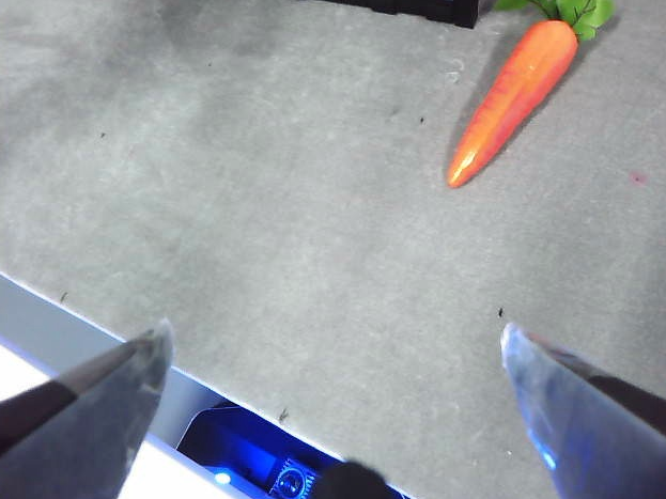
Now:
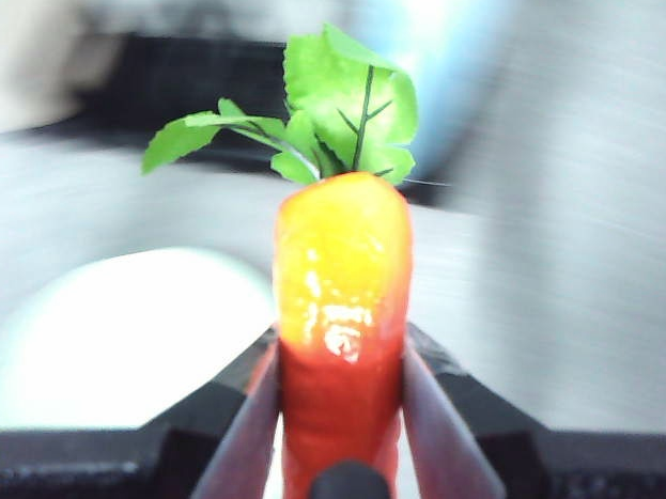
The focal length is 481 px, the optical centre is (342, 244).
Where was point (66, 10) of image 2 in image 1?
out of view
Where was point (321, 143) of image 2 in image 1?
out of view
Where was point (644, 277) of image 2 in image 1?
[593, 71]
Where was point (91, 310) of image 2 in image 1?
[185, 94]
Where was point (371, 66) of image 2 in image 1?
out of view
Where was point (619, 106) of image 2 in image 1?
out of view
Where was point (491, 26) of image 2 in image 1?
out of view
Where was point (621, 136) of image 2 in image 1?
out of view
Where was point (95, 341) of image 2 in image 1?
[189, 114]
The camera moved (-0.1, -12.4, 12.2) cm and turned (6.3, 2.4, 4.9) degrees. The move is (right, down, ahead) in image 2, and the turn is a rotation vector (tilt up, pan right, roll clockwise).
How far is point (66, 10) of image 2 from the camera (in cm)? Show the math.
In image 1: out of view, so can't triangulate
Depth ≈ 34.3 cm
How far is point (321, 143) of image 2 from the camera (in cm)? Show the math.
In image 1: out of view, so can't triangulate
Depth ≈ 14.2 cm
